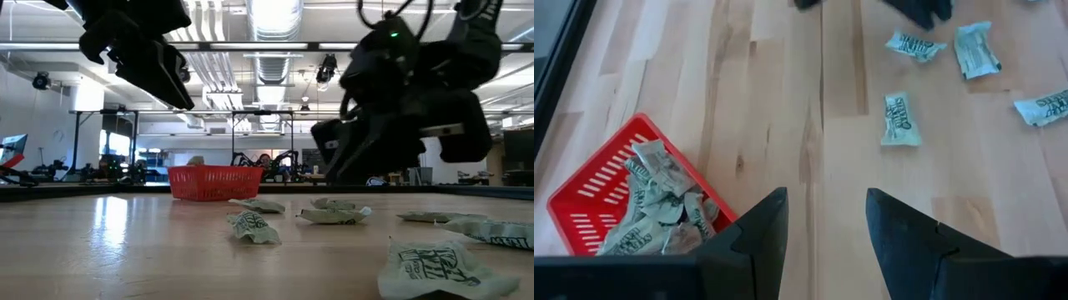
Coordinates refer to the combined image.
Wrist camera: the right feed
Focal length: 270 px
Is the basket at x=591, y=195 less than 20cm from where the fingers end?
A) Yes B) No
B
